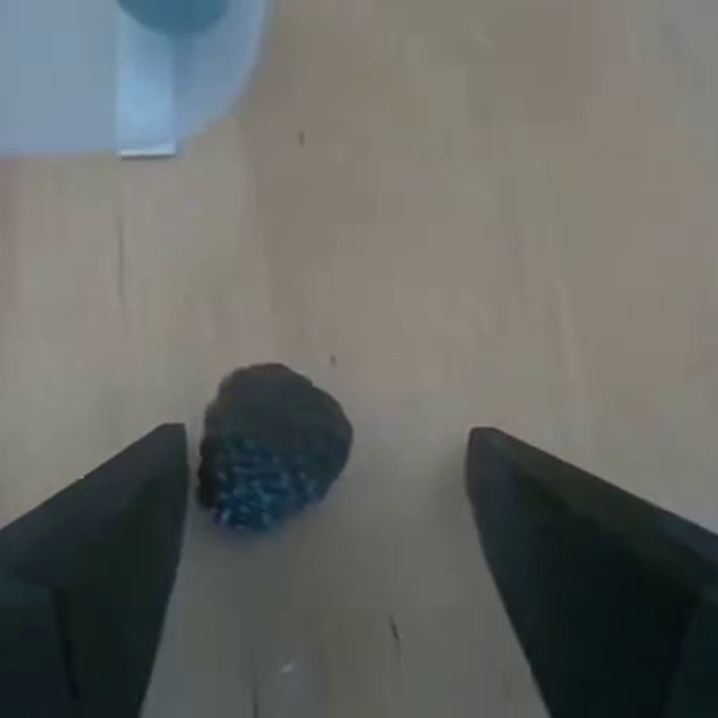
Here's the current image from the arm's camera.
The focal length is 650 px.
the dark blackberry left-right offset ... 1.0 cm left
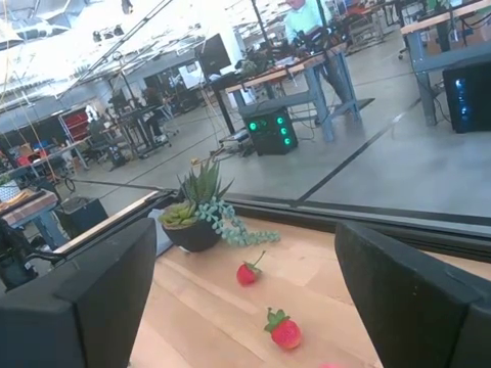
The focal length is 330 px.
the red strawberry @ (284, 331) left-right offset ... 5.0 cm right
